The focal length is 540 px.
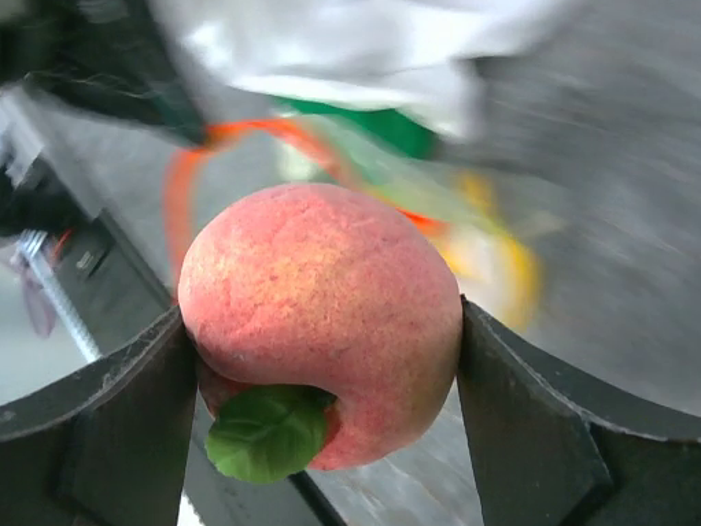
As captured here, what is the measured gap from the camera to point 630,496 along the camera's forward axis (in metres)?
0.064

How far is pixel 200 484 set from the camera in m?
0.547

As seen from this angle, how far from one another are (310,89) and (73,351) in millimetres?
459

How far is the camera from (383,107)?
416 mm

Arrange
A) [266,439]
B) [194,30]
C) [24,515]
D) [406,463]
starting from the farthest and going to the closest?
[406,463] > [194,30] > [266,439] > [24,515]

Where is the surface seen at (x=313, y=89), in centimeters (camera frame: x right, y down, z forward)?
(-2.9, -13.6, 41.5)

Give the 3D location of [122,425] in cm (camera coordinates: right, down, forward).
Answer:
(-3.8, 2.7, 9.0)

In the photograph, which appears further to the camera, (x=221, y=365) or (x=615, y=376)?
(x=615, y=376)

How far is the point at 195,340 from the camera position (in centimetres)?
12.7

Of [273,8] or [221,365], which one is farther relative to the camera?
[273,8]

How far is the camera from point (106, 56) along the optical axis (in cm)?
22.5

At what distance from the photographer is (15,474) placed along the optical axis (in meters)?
0.060

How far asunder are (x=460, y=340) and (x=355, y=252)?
1.48 inches

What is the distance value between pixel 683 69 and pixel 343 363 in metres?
0.391

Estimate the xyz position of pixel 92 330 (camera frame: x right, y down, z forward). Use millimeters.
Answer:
(-309, 81, 636)

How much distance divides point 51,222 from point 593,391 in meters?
0.688

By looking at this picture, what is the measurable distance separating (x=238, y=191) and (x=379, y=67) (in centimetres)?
20.0

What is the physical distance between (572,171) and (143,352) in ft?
1.249

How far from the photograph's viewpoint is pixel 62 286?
0.666m

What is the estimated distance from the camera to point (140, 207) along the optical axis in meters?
0.618

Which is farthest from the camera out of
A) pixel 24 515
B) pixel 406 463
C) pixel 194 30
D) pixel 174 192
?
pixel 174 192

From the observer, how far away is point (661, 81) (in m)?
0.386

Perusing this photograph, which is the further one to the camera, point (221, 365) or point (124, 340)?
point (124, 340)
